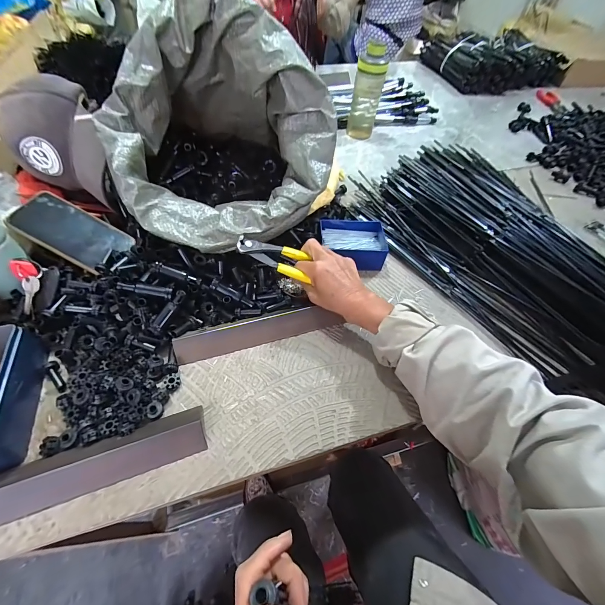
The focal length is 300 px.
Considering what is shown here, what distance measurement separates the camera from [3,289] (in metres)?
0.405

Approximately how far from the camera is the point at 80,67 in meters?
0.764

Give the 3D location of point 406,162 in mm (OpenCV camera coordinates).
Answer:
(206, -278, 589)

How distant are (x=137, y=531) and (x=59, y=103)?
918 millimetres

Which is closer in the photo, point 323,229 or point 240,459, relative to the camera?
point 240,459

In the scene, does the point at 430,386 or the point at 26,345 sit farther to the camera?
the point at 26,345

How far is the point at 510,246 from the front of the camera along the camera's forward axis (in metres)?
0.479

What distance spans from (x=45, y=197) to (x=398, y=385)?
586 millimetres

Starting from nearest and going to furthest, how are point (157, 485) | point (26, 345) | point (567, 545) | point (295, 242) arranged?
1. point (567, 545)
2. point (157, 485)
3. point (26, 345)
4. point (295, 242)

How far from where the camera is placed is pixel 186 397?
0.367 meters

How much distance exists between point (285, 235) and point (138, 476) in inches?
14.83

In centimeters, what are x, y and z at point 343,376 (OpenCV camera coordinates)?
(5.4, 9.8, 39.5)

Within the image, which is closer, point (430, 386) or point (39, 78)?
point (430, 386)

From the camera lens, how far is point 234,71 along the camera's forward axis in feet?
1.384

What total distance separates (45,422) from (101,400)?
7.6 centimetres

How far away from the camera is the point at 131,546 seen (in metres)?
0.934

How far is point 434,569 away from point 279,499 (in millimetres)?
249

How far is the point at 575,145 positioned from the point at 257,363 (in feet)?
3.586

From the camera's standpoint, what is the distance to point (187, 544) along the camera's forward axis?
35.43 inches

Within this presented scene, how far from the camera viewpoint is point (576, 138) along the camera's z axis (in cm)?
88.0

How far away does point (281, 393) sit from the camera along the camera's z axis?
1.229ft

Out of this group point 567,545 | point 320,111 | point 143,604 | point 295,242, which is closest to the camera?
point 567,545

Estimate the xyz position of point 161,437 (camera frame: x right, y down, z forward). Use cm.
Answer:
(-15.4, 14.7, 32.3)
